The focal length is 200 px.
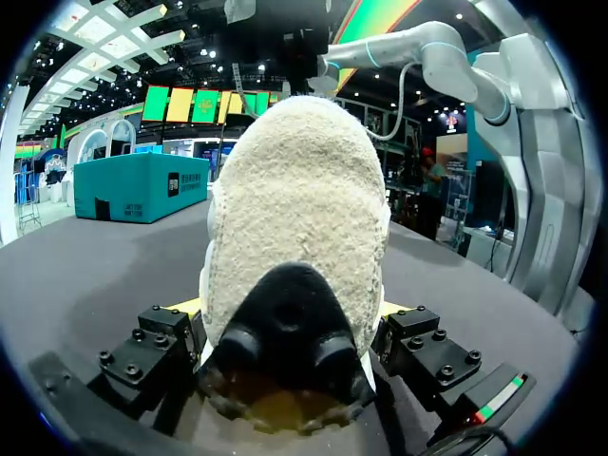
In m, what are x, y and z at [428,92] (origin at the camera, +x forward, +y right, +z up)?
(3.820, 3.721, 3.834)

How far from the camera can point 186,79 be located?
13.661 ft

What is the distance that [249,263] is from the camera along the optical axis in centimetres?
7.2

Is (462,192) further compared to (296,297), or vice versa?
(462,192)

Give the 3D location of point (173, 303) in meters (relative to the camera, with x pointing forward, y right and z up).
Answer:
(0.129, -0.098, -0.060)

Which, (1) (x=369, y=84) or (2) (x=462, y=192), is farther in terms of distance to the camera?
(1) (x=369, y=84)

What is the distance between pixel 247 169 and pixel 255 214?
2.0 centimetres

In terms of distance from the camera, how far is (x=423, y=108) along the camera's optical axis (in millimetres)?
4208

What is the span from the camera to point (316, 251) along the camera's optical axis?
0.073 metres

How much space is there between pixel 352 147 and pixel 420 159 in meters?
2.851

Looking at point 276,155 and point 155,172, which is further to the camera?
point 155,172

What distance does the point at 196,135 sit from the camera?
15.512 ft

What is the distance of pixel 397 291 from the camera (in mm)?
183

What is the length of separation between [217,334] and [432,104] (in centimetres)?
654.0

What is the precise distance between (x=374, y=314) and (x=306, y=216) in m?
0.050

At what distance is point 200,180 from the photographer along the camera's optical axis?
0.575m

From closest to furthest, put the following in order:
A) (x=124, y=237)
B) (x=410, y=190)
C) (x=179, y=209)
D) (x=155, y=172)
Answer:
(x=124, y=237)
(x=155, y=172)
(x=179, y=209)
(x=410, y=190)

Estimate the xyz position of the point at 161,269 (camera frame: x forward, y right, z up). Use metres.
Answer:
(0.174, -0.143, -0.044)

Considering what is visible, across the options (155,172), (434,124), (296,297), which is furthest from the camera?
(434,124)

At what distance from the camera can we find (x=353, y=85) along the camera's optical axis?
4.637 metres

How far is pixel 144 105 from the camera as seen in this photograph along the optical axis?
3.988m

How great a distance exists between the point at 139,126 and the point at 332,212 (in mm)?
7171
